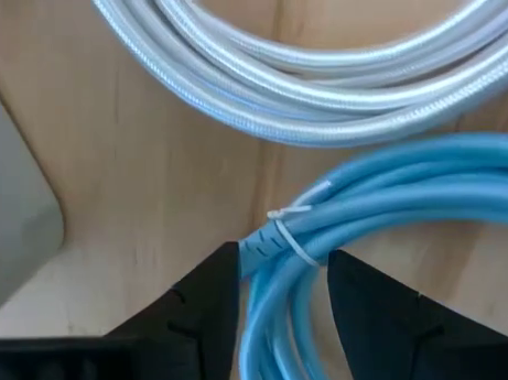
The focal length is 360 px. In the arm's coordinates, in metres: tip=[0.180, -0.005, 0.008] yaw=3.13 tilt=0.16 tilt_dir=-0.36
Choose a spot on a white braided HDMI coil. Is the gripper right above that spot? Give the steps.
White braided HDMI coil: pixel (319, 98)
Going straight down, the gripper lands at: (284, 263)
Error right in the image ≈ 0.008 m
Error up in the image ≈ 0.048 m
Image right, in the arm's axes = (cos(yaw), sin(yaw)) = (cos(3.13), sin(3.13)) = (-1.000, 0.012)
Image up, in the arm's axes = (-sin(yaw), cos(yaw)) = (-0.012, -1.000)
Move = error right × image right + error up × image up = 0.008 × (-1.000, 0.012) + 0.048 × (-0.012, -1.000) = (-0.009, -0.048) m
Target = tip + move = (0.180, -0.005) + (-0.009, -0.048) = (0.171, -0.053) m
Length of the move = √((-0.009)² + (-0.048)²) = 0.049 m
Lined up (within 0.02 m)? 0.049 ≥ 0.02, so no
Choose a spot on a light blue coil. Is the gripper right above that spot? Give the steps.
Light blue coil: pixel (473, 176)
Going straight down, the gripper lands at: (284, 263)
Error right in the image ≈ 0.051 m
Error up in the image ≈ 0.028 m
Image right, in the arm's axes = (cos(yaw), sin(yaw)) = (cos(3.13), sin(3.13)) = (-1.000, 0.012)
Image up, in the arm's axes = (-sin(yaw), cos(yaw)) = (-0.012, -1.000)
Move = error right × image right + error up × image up = 0.051 × (-1.000, 0.012) + 0.028 × (-0.012, -1.000) = (-0.051, -0.027) m
Target = tip + move = (0.180, -0.005) + (-0.051, -0.027) = (0.129, -0.032) m
Length of the move = √((-0.051)² + (-0.027)²) = 0.058 m
Lined up (within 0.02 m)? 0.058 ≥ 0.02, so no
